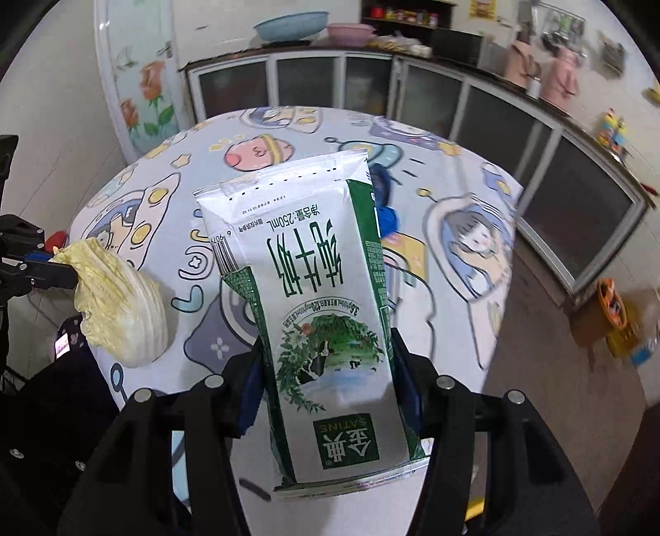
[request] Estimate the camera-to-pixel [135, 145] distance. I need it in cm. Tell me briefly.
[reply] Its depth is about 155.4 centimeters.
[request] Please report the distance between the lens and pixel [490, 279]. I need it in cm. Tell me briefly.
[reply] 29.8 centimeters from the camera.
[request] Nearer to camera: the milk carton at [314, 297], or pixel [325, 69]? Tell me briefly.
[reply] That's the milk carton at [314, 297].
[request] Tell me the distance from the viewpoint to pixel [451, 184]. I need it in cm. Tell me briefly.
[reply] Pixel [451, 184] sits about 42.3 centimeters away.
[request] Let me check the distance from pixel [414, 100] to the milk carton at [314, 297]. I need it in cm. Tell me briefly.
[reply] Around 183.2 centimeters, point to point.
